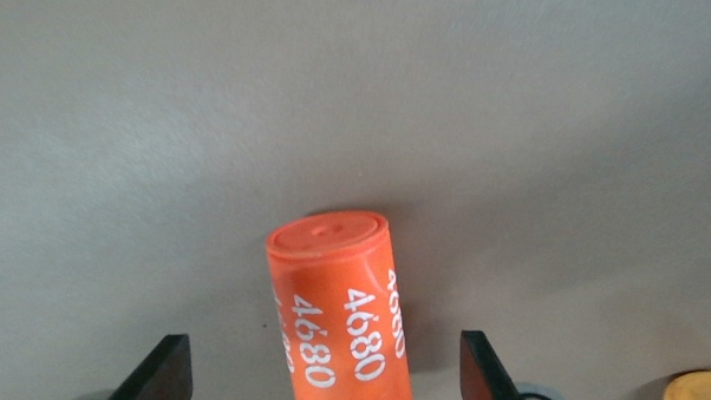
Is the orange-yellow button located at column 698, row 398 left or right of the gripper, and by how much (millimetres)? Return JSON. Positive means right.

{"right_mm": 146}

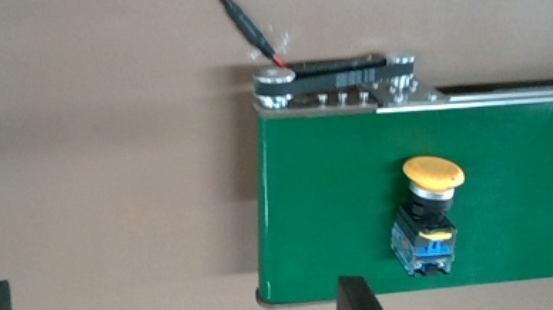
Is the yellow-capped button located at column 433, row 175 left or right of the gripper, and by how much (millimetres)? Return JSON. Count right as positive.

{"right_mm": 160}

